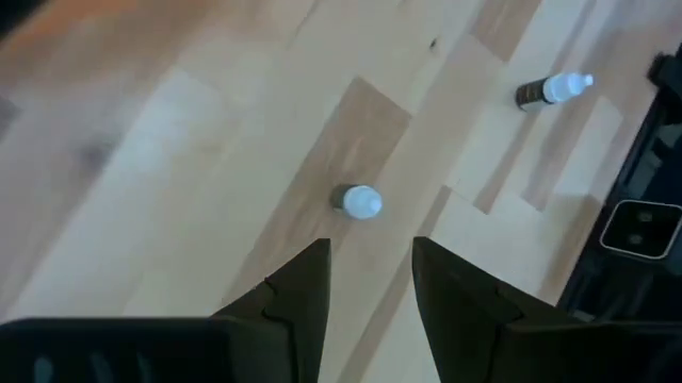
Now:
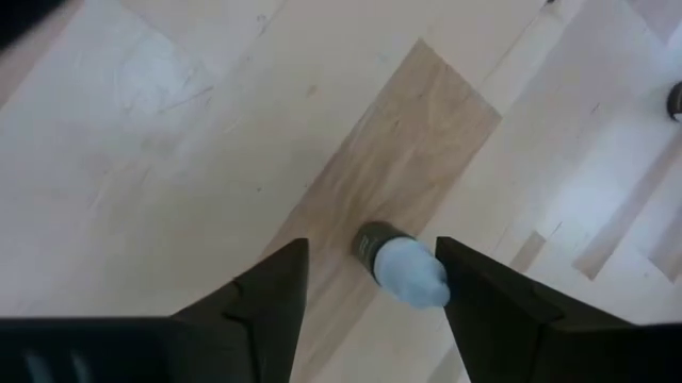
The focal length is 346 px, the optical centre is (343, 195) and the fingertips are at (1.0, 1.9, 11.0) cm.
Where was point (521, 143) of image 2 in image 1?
[427, 131]
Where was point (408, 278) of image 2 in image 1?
[362, 204]
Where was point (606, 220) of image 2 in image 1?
[491, 174]
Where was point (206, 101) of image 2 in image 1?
[235, 124]
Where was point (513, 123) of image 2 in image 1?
[421, 120]
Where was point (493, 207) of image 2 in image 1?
[415, 172]
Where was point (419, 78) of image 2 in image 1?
[358, 97]
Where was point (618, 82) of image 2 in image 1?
[483, 89]
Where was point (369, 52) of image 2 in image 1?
[327, 85]
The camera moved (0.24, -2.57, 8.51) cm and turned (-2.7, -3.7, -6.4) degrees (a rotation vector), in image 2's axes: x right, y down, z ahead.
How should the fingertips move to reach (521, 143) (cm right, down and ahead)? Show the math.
Match in image 1: (427, 131)
Lens distortion: small
Corrected for the turn = (427, 131) rotated by (2.7, 3.7, 6.4) degrees = (460, 124)
Disparity in x = 460 - 521 = -61 px
Pixels from centre = 460 - 343 = 117 px
Depth = (focal length * move right - pixels from centre * move ahead) / disparity = (346 * 0.24 - 117 * 8.51) / (-61) = (83.04 - 995.67) / (-61) = -912.63 / (-61) = 15.0 cm
Right of the camera = (x - centre x) * depth / focal length = (521 - 343) * 15.0 / 346 = 7.7 cm
Down from the camera = (y - centre y) * depth / focal length = (143 - 195) * 15.0 / 346 = -2.3 cm
From the fingertips = (right, down, depth) - fingertips = (7.7, -2.3, 15.0) - (1.0, 1.9, 11.0) = (6.7, -4.2, 4.0) cm
Would closing now pinch that exact spot? no
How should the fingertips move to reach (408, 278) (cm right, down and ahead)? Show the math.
Match in image 1: (362, 204)
Lens distortion: small
Corrected for the turn = (362, 204) rotated by (2.7, 3.7, 6.4) degrees = (384, 191)
Disparity in y = 191 - 278 = -87 px
Pixels from centre = 191 - 195 = -4 px
Depth = (focal length * move down - pixels from centre * move ahead) / disparity = (346 * (-2.57) - (-4) * 8.51) / (-87) = (-889.22 - (-34.04)) / (-87) = -855.18 / (-87) = 9.8 cm
Right of the camera = (x - centre x) * depth / focal length = (408 - 343) * 9.8 / 346 = 1.8 cm
Down from the camera = (y - centre y) * depth / focal length = (278 - 195) * 9.8 / 346 = 2.4 cm
From the fingertips = (right, down, depth) - fingertips = (1.8, 2.4, 9.8) - (1.0, 1.9, 11.0) = (0.8, 0.5, -1.2) cm
Would closing now pinch that exact spot? yes
